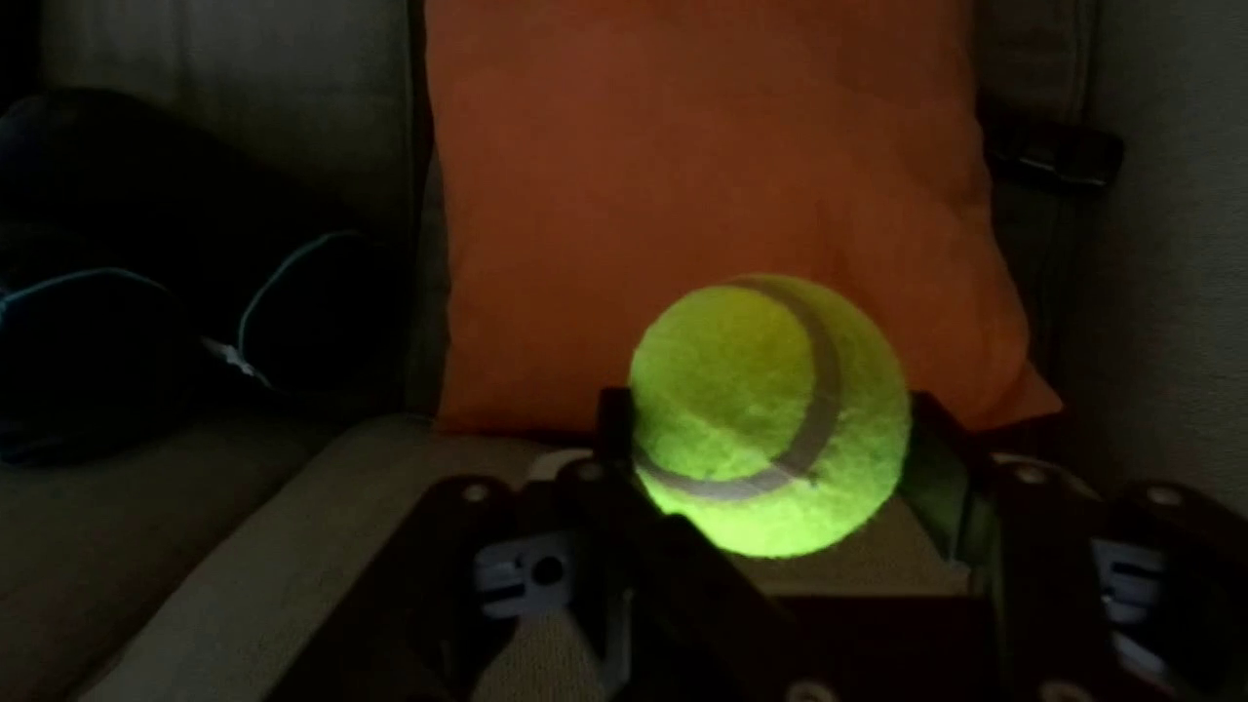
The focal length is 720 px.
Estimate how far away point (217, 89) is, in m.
0.73
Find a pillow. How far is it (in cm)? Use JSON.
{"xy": [702, 196], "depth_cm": 42.1}
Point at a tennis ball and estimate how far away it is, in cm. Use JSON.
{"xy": [760, 390], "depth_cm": 14.6}
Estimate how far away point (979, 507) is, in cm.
12.4
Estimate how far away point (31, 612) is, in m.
0.44
